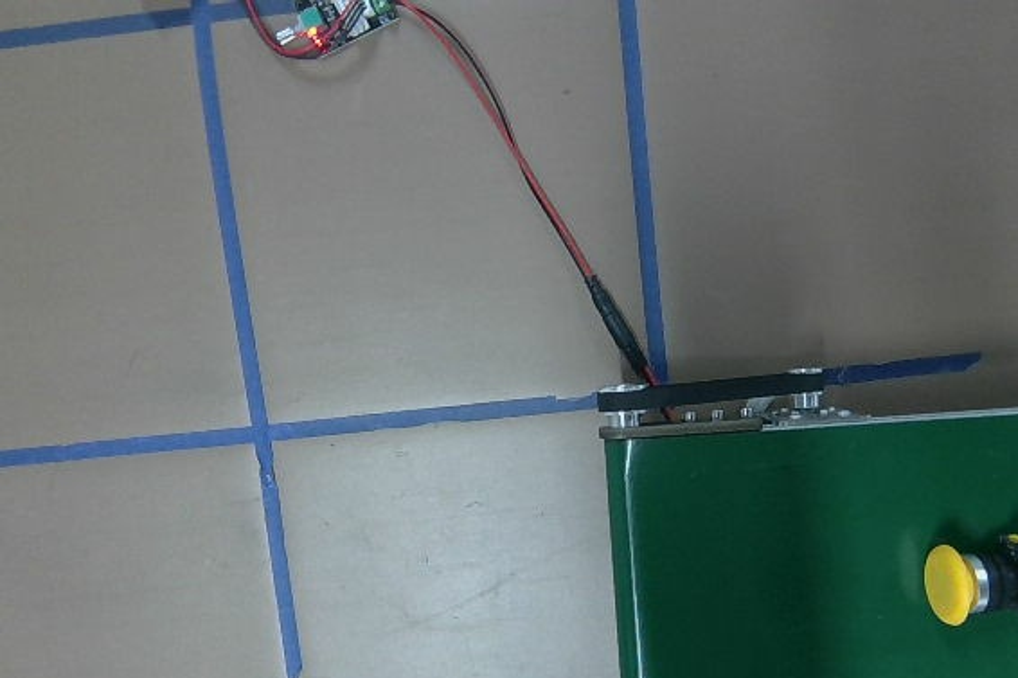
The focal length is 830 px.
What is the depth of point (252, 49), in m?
0.477
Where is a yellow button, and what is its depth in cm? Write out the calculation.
Position in the image: (948, 576)
Edge pixels: (951, 547), (951, 624)
Span in the image = 624 - 547 = 77 px
Physical span ≈ 3.9 cm
Depth = focal length × physical span / span in the image = 830 × 3.9 / 77 = 42.0 cm
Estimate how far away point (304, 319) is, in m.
0.495
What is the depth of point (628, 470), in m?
0.424
